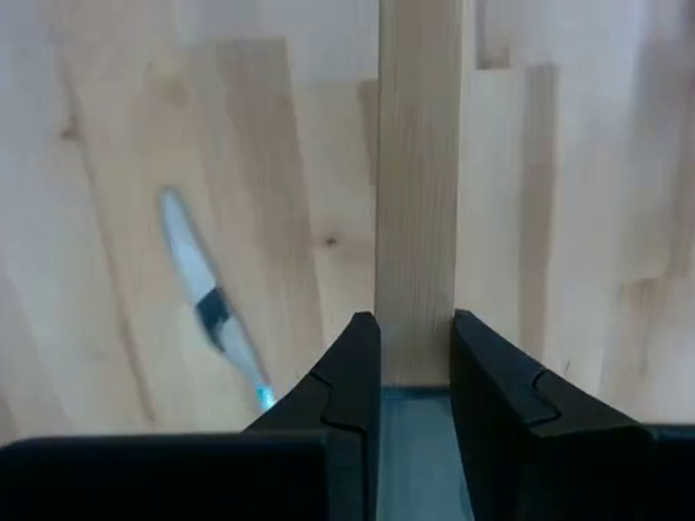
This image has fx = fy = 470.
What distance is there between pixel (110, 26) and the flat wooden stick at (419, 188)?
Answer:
0.160 m
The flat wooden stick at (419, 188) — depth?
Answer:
0.099 m
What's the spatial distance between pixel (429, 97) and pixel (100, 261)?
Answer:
0.181 m
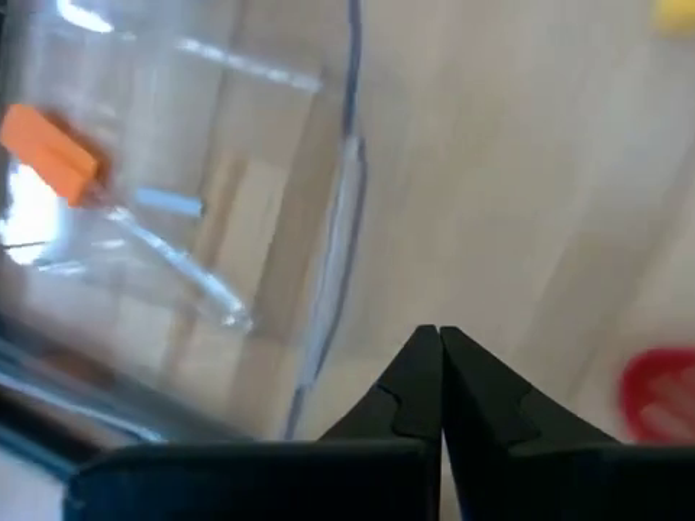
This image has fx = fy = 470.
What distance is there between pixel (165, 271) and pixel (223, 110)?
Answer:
0.093 m
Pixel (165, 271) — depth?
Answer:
0.268 m
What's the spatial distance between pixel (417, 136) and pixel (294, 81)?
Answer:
0.066 m
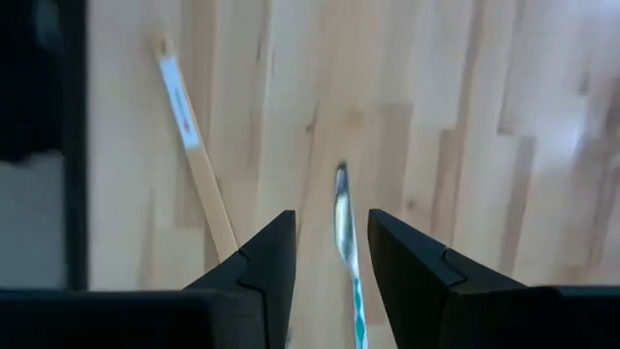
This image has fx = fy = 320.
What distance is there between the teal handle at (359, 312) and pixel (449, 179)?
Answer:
0.155 m
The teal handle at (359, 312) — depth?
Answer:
0.306 m
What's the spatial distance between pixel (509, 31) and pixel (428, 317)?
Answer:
0.312 m
